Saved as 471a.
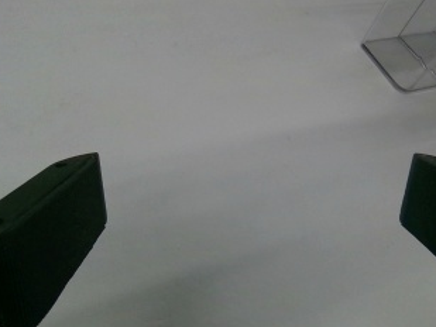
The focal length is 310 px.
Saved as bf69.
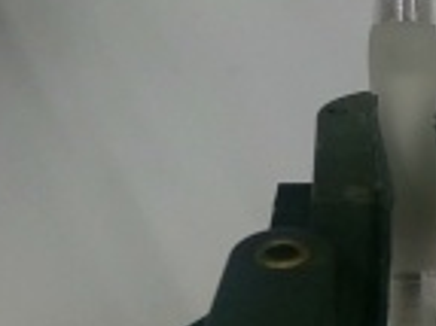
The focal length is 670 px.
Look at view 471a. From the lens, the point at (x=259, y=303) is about 0.14 metres away.
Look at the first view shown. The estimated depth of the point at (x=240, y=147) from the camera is 0.18 metres.
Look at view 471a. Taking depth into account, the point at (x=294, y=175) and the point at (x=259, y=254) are 0.05 metres apart.
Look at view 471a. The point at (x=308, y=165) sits 0.18 metres from the camera.
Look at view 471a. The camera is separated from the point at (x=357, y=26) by 0.26 metres.
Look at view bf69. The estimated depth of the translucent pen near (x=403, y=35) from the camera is 0.09 metres.
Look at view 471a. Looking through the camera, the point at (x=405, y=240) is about 0.16 metres away.
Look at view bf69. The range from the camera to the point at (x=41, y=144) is 0.24 metres.
